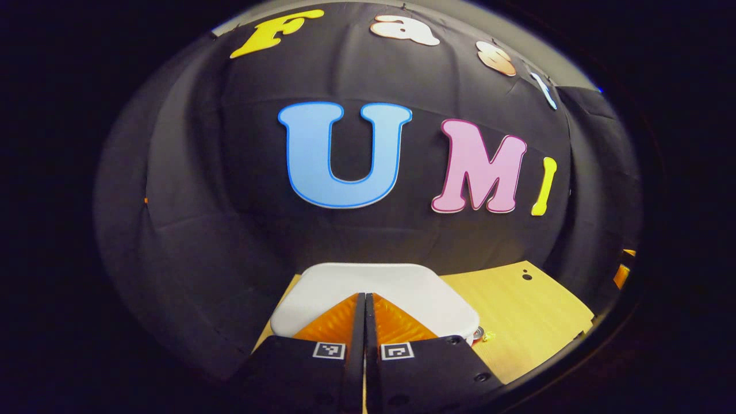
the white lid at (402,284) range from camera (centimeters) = 21.6
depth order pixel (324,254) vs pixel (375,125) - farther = pixel (324,254)
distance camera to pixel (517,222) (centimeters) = 56.0
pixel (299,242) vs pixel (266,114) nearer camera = pixel (266,114)
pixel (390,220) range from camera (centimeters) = 52.8
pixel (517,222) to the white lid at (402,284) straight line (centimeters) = 65.8
